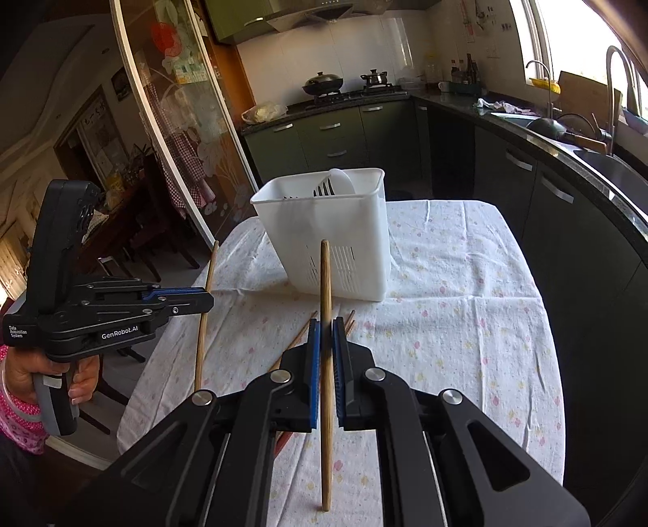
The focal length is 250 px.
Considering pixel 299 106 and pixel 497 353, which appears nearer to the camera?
pixel 497 353

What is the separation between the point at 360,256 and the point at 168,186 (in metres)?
1.454

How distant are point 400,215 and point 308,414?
0.432m

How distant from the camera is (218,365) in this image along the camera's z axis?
303 mm

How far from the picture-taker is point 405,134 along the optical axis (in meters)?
1.572

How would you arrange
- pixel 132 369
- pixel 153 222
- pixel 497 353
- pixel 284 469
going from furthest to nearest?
pixel 153 222 → pixel 132 369 → pixel 497 353 → pixel 284 469

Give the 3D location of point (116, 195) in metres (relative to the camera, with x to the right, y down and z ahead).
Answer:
(-1.787, -0.629, 1.560)

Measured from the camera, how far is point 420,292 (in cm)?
30.8

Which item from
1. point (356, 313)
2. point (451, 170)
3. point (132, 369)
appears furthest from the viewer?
point (132, 369)

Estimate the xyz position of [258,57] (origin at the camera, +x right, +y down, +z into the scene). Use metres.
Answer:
(-0.563, -1.871, 1.578)

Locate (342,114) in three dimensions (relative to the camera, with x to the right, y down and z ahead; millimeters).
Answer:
(146, -1072, 1505)

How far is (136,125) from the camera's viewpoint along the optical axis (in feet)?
6.300

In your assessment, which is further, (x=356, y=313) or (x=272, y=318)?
(x=272, y=318)

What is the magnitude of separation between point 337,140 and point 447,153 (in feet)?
2.722

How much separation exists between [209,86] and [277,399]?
6.117 ft

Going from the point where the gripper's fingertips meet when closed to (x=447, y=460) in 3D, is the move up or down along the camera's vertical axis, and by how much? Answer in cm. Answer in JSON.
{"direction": "down", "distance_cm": 1.9}

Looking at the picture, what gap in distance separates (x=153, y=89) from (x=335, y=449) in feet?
4.659

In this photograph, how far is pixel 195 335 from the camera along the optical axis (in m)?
0.354

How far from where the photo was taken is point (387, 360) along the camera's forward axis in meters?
0.256

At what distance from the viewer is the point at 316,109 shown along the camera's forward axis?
4.897ft

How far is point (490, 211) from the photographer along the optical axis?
1.287 ft

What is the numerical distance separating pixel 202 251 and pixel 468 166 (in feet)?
6.699

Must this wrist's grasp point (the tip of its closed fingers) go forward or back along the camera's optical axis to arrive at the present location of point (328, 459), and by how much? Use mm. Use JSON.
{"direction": "back", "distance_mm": 30}

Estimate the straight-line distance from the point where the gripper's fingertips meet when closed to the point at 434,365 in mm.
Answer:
175

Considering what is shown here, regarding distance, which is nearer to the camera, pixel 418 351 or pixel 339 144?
pixel 418 351

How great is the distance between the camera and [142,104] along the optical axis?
2.249 ft

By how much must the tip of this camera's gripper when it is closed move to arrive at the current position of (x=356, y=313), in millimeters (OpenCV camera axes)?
(43, 21, 185)
